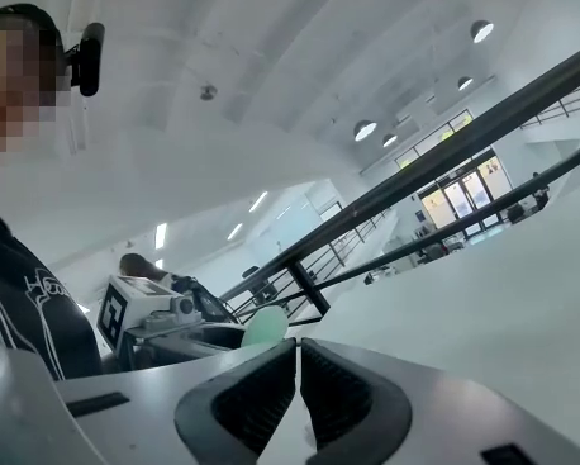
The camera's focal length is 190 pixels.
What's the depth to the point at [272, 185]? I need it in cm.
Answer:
408.8 centimeters
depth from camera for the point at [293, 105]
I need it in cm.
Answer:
376.2 centimeters
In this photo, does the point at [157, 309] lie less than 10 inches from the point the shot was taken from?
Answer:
yes
